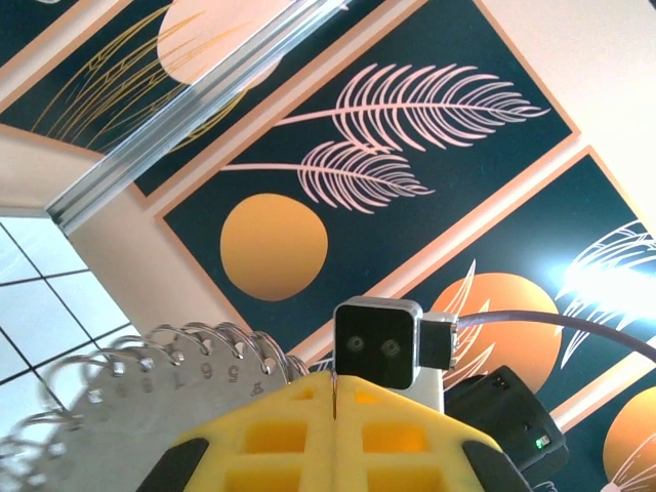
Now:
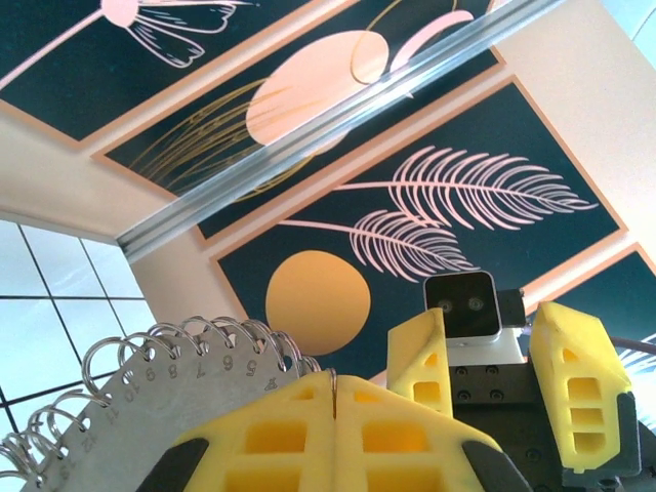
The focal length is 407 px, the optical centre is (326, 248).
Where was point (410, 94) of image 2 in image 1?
[344, 6]
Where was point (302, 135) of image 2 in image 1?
[231, 68]
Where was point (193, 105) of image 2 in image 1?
[84, 49]
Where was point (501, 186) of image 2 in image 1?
[450, 100]
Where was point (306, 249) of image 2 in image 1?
[255, 193]
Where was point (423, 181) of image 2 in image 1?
[369, 105]
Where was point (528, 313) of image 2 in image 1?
[485, 230]
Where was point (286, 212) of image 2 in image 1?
[227, 156]
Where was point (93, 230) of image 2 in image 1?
[14, 204]
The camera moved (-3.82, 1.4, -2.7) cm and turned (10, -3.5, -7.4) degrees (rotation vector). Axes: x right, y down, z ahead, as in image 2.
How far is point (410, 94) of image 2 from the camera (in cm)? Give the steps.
In image 1: (344, 6)
Lens distortion: small
Corrected for the turn = (344, 6) rotated by (-10, 3.5, 7.4) degrees = (391, 98)
Parallax in x = 391 - 410 = -19 px
Pixels from centre = 391 - 326 = 65 px
Depth = (focal length * move right - pixels from centre * move ahead) / parallax = (407 * (-3.82) - 65 * (-2.7)) / (-19) = (-1554.74 - (-175.5)) / (-19) = -1379.24 / (-19) = 72.6 cm
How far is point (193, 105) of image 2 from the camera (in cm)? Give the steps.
In image 1: (84, 49)
Lens distortion: small
Corrected for the turn = (84, 49) rotated by (-10, 3.5, 7.4) degrees = (152, 111)
Parallax in x = 152 - 193 = -41 px
Pixels from centre = 152 - 326 = -174 px
Depth = (focal length * move right - pixels from centre * move ahead) / parallax = (407 * (-3.82) - (-174) * (-2.7)) / (-41) = (-1554.74 - 469.8) / (-41) = -2024.54 / (-41) = 49.4 cm
